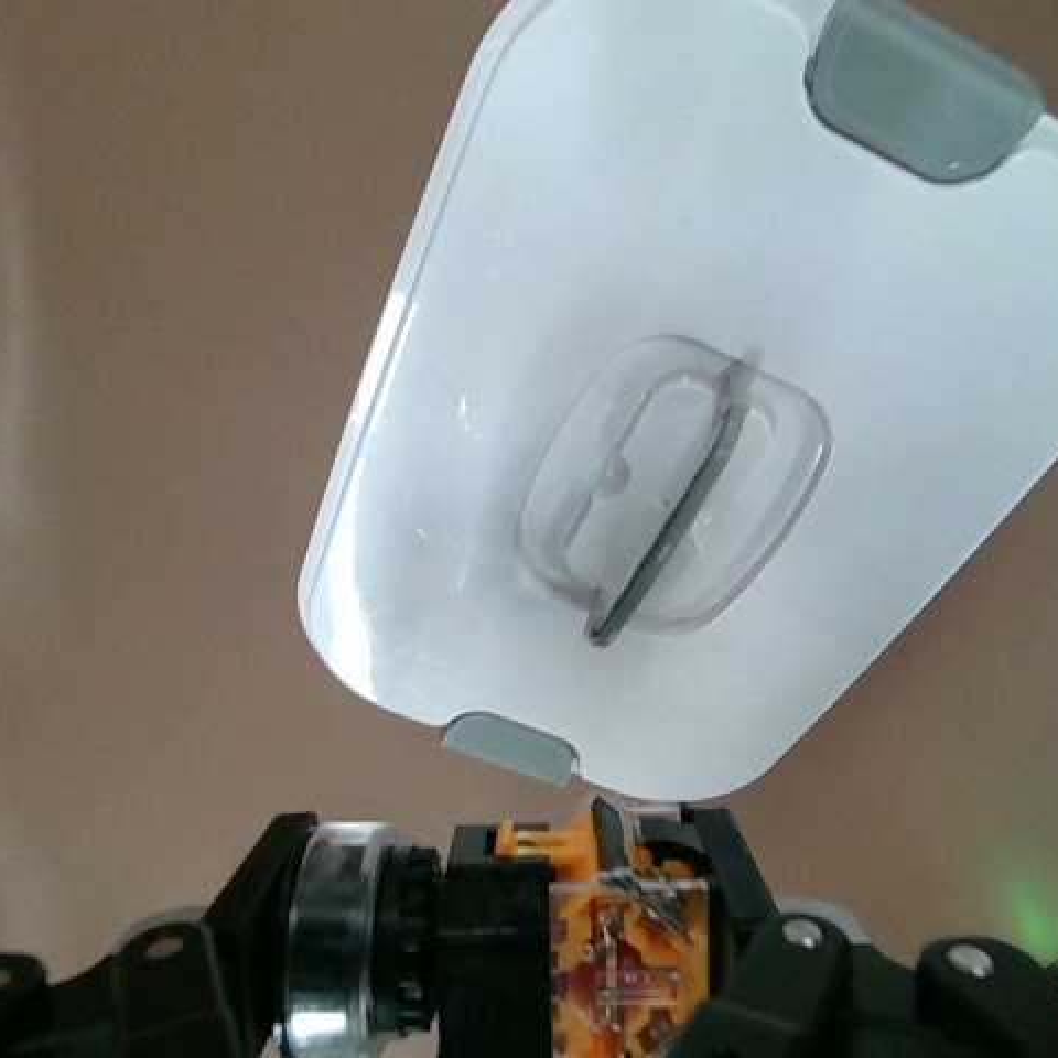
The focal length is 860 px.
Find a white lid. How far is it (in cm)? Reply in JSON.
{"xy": [677, 307], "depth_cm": 27.9}
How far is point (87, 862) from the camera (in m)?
0.774
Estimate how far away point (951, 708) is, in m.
0.577
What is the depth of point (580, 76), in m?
0.239
